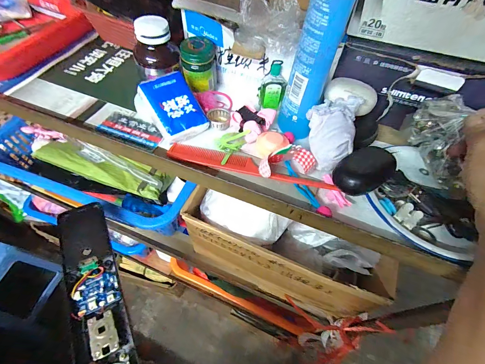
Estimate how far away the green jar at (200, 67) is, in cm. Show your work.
Edges: (197, 36), (199, 92)
Actual size: about 7.5 cm
Size in the image = sqrt((199 - 197)^2 + (92 - 36)^2) = 56 px
Focal length: about 250 px
Distance = focal length * actual size / size in the image = 250 * 7.5 / 56 = 33.5 cm
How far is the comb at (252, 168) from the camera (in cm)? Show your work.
Edges: (166, 153), (335, 186)
Actual size: about 18.9 cm
Size in the image = sqrt((335 - 166)^2 + (186 - 153)^2) = 172 px
Distance = focal length * actual size / size in the image = 250 * 18.9 / 172 = 27.5 cm
